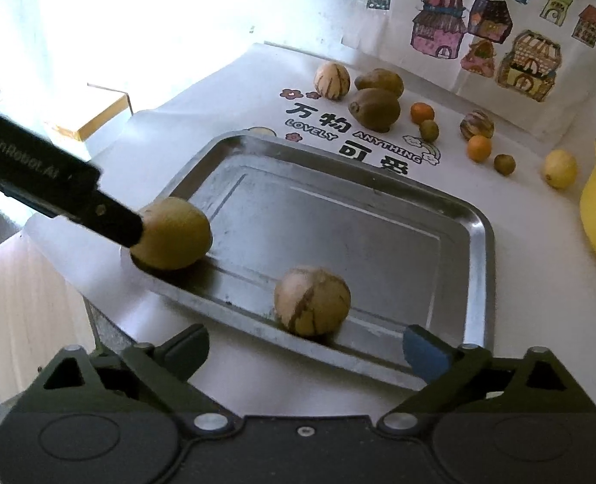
<question>For the surface at x=433, y=14 and the surface at x=53, y=111, whose distance to the camera is larger?
a: the surface at x=433, y=14
b: the surface at x=53, y=111</question>
<answer>b: the surface at x=53, y=111</answer>
<question>Depth to the surface at x=424, y=337, please.
a: 10.9cm
b: 16.8cm
c: 26.0cm</question>
<answer>a: 10.9cm</answer>
<question>Camera distance of the surface at x=439, y=120?
a: 21.3cm
b: 41.4cm</question>
<answer>b: 41.4cm</answer>
<question>Compare the surface at x=141, y=101 with the surface at x=441, y=179: which one is closer to the camera?
a: the surface at x=441, y=179
b: the surface at x=141, y=101</question>
<answer>a: the surface at x=441, y=179</answer>
<question>How far is the surface at x=222, y=45 from me, looking through this camera?
a: 30.1cm
b: 58.2cm
c: 112.4cm</question>
<answer>b: 58.2cm</answer>
